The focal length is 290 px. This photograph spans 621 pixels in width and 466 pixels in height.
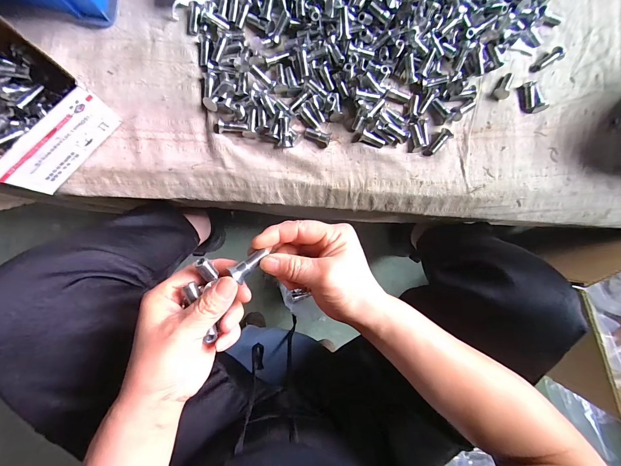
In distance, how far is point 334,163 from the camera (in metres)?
0.386

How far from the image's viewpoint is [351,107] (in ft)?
1.272

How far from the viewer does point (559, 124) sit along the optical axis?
1.369ft

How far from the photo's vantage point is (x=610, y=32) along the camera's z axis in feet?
1.432

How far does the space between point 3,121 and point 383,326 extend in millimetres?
467

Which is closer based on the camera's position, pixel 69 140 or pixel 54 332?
pixel 54 332

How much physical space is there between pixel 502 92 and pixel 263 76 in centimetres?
32.8

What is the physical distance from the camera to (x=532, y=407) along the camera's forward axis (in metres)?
0.241

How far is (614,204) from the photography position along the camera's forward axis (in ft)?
1.373

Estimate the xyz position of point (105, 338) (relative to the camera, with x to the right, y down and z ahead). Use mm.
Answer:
(-194, 100, 273)

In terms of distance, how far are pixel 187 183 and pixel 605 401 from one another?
2.328ft

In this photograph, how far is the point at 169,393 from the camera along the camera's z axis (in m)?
0.206

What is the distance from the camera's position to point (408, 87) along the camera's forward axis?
15.83 inches

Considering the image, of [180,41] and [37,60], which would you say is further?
[180,41]

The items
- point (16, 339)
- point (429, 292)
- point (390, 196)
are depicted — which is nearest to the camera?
point (16, 339)

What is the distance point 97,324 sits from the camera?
265 millimetres

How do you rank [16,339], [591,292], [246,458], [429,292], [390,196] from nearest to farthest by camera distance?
[16,339], [246,458], [429,292], [390,196], [591,292]

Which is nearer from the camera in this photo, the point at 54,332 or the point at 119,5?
the point at 54,332

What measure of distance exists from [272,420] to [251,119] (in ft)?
1.219

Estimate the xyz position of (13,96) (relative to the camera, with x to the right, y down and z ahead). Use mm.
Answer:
(-327, -151, 317)

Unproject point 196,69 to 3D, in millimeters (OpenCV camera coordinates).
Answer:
(-151, -216, 381)

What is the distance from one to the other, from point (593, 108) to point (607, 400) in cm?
44.7

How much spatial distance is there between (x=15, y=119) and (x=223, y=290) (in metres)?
0.349
